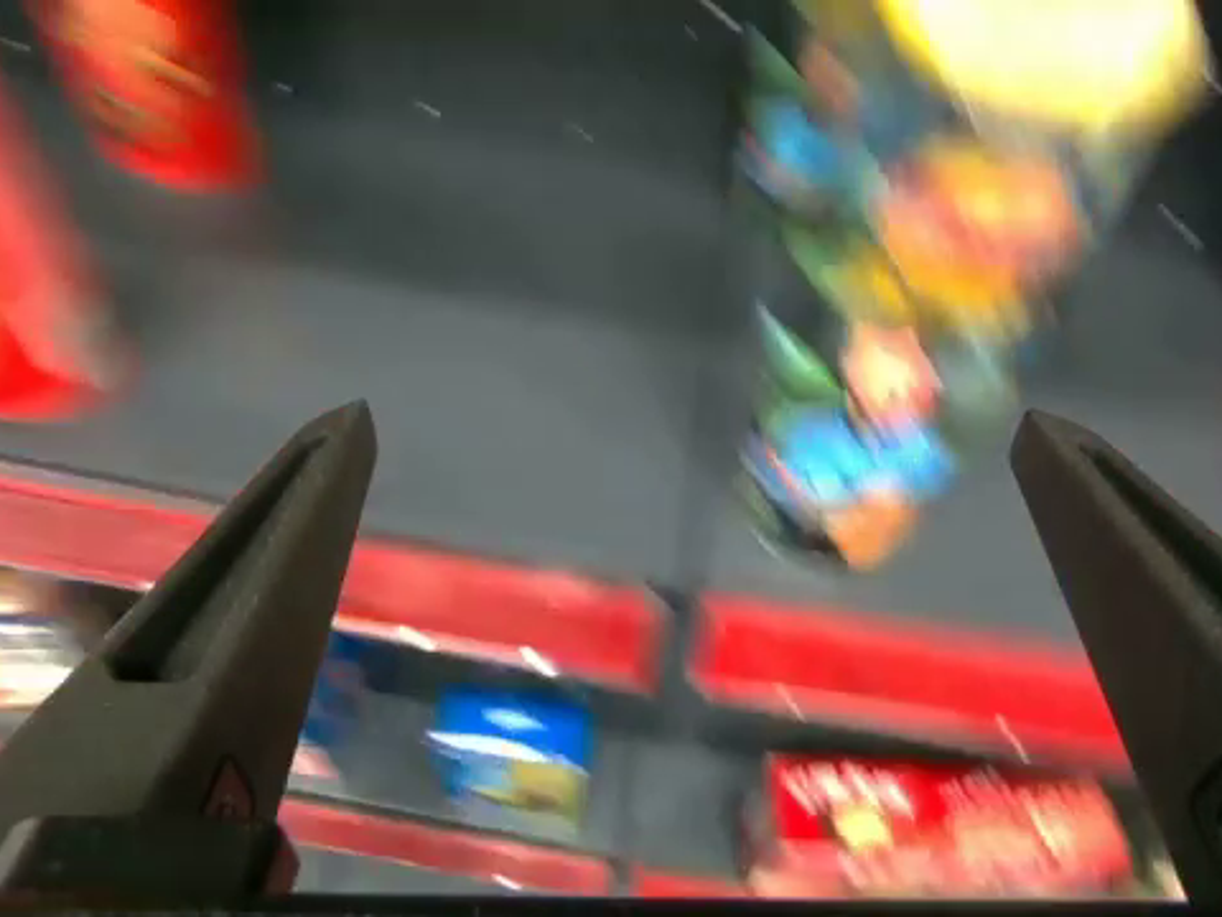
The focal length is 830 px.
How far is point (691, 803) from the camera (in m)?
0.65
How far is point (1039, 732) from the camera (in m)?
0.31
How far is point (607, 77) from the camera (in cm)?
50.2
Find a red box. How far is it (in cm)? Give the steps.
Location: (866, 826)
Edge pixels: (749, 825), (1118, 825)
Size in pixels = 1118 - 749 = 369 px
Actual size ≈ 24.6 cm
Distance = focal length × actual size / size in pixels = 830 × 24.6 / 369 = 55.3 cm
